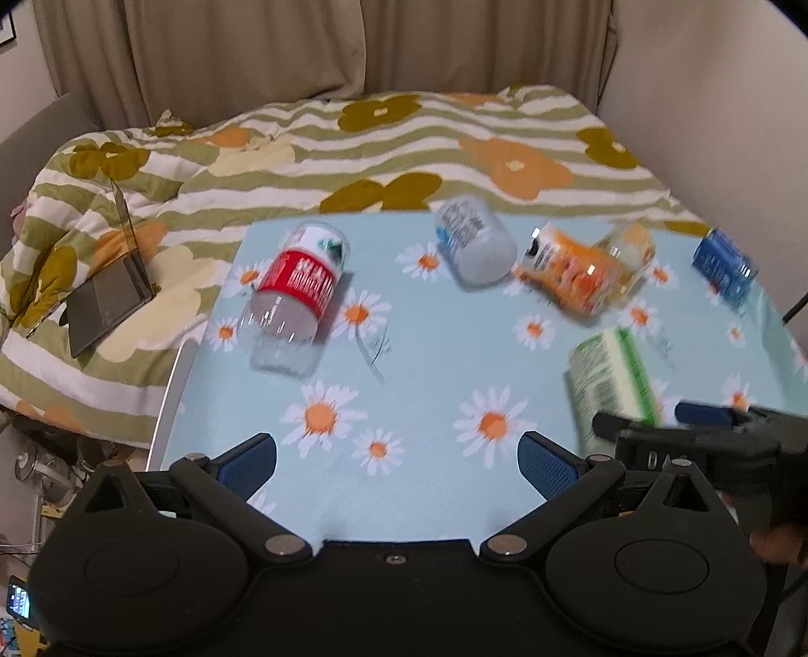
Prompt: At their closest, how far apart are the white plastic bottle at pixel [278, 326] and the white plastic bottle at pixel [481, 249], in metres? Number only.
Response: 0.09

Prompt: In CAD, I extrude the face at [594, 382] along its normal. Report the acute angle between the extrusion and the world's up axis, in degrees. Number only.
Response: 76

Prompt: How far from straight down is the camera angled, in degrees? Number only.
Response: 37

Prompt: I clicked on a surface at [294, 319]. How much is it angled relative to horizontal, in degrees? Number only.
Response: 71

